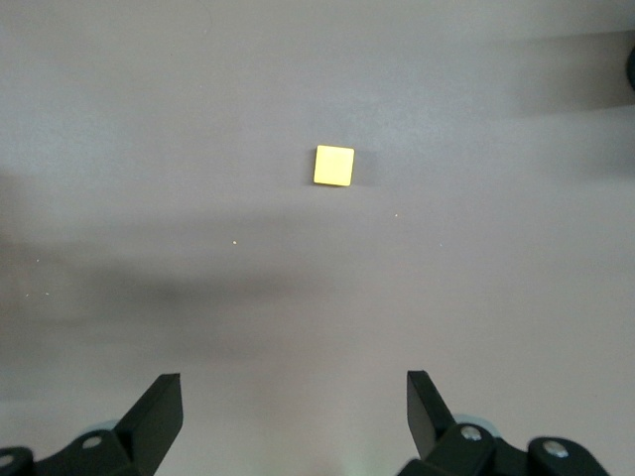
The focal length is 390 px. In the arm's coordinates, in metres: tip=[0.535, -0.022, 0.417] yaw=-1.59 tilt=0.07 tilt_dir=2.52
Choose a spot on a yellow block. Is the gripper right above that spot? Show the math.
Yellow block: pixel (333, 161)
Going straight down, the gripper lands at: (321, 230)
Gap right in the picture: about 0.019 m
Gap up in the picture: about 0.101 m
Picture right, in the arm's axes = (cos(yaw), sin(yaw)) = (cos(-1.59), sin(-1.59)) = (-0.019, -1.000)
Picture up, in the arm's axes = (-sin(yaw), cos(yaw)) = (1.000, -0.019)
Move = gap right * picture right + gap up * picture up = 0.019 * (-0.019, -1.000) + 0.101 * (1.000, -0.019) = (0.101, -0.021) m
Target = tip + move = (0.535, -0.022) + (0.101, -0.021) = (0.636, -0.043) m
Distance to move = sqrt(0.101^2 + (-0.021)^2) = 0.103 m
Lined up (within 0.02 m)? 0.103 >= 0.02, so no
